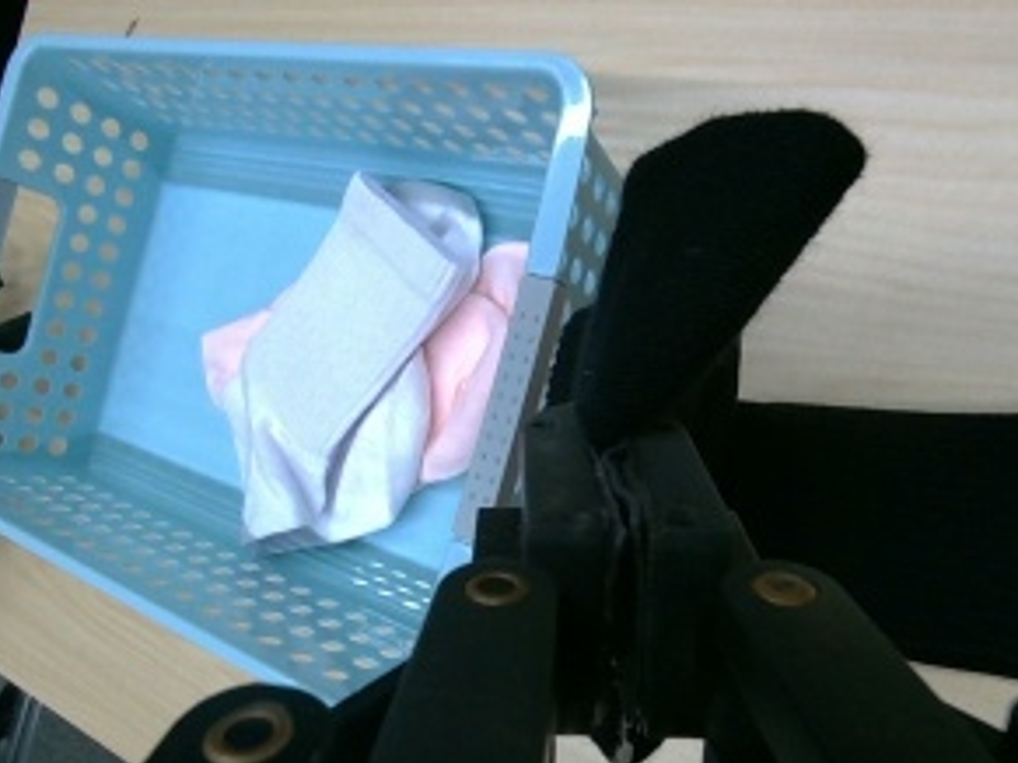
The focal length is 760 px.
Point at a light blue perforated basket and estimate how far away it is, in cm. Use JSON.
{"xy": [194, 145], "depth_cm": 39.9}
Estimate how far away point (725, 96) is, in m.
0.28
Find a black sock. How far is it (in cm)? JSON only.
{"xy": [981, 519], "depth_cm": 23.3}
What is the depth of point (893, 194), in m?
0.26
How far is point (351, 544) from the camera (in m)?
0.34
